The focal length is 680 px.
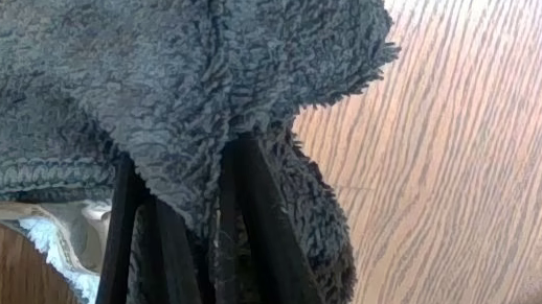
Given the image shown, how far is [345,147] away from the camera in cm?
48.8

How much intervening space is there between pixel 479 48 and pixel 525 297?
0.671ft

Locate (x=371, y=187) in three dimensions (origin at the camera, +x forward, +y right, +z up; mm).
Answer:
(503, 67, -25)

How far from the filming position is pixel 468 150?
503 millimetres

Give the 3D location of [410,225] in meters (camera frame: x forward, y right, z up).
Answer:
(0.521, 0.096, -0.054)

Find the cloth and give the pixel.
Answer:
(154, 28)

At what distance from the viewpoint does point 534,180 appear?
20.41 inches

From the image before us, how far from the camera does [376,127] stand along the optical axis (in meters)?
0.486

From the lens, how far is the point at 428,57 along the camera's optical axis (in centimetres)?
47.2

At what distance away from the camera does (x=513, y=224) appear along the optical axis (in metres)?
0.532

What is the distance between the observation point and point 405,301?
548 millimetres

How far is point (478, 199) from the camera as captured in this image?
519 millimetres
